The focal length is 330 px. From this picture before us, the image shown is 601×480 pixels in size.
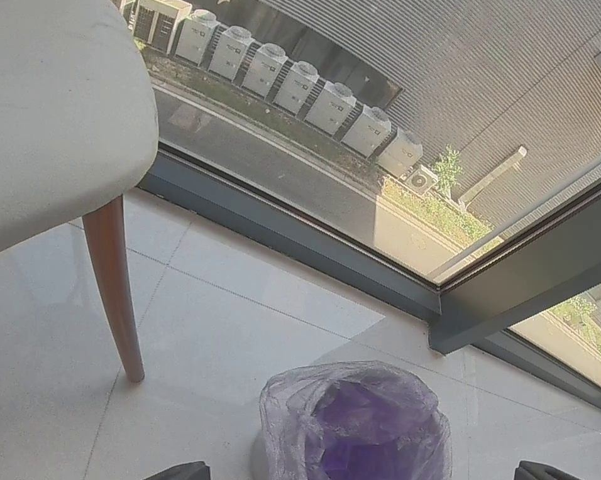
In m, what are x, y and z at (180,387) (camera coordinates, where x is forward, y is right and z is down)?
(0.473, -0.196, 0.223)

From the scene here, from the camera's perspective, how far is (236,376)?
522mm

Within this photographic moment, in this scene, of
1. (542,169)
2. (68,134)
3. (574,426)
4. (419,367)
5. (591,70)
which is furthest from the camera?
(574,426)

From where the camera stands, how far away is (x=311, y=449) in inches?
10.59

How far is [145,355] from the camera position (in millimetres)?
480

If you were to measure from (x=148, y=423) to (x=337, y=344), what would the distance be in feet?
1.277

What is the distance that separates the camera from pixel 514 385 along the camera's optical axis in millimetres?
843

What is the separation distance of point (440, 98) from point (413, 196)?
0.697 feet

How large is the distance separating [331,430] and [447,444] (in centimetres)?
16.8

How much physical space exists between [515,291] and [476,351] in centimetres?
34.8

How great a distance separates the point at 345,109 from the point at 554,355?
1152 millimetres

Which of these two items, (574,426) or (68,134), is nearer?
(68,134)

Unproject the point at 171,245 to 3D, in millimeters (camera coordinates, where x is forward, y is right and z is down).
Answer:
(614, -243, 6)

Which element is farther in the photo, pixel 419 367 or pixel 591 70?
pixel 419 367

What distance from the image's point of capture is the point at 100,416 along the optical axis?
398 millimetres

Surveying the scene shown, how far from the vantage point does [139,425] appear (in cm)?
41.4

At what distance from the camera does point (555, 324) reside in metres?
0.834

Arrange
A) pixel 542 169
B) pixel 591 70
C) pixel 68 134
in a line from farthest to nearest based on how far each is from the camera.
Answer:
pixel 542 169 → pixel 591 70 → pixel 68 134

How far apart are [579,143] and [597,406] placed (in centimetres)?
150.0

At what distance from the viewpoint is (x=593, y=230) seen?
1.563 feet

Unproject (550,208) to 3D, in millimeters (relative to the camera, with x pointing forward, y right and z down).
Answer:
(586, 527, -92)

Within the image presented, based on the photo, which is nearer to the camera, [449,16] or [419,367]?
[449,16]

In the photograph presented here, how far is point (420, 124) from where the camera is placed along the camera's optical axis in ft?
1.854
